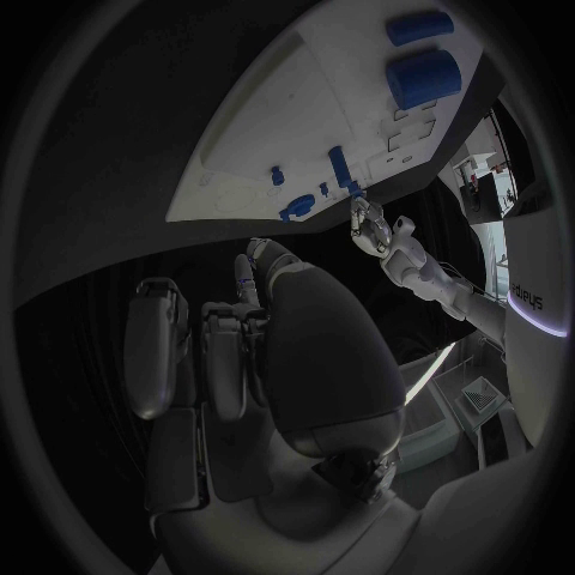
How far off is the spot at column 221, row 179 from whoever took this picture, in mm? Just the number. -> 153
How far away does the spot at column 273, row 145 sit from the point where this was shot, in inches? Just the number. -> 4.7
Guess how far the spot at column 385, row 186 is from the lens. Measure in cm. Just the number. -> 38.0
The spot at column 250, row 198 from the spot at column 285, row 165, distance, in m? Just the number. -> 0.085
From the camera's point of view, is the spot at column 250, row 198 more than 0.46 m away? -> Nope
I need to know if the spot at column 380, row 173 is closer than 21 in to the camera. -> Yep
